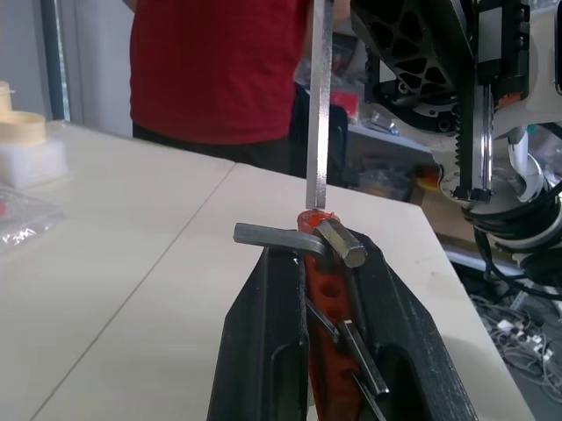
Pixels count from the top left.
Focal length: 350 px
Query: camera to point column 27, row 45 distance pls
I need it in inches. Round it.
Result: 32 inches
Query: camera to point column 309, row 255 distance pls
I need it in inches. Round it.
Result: 3 inches
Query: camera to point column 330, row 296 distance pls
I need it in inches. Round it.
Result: 3 inches
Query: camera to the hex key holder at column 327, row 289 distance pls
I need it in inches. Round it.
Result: 3 inches
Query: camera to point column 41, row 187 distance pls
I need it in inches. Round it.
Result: 18 inches
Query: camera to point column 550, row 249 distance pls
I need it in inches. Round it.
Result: 11 inches
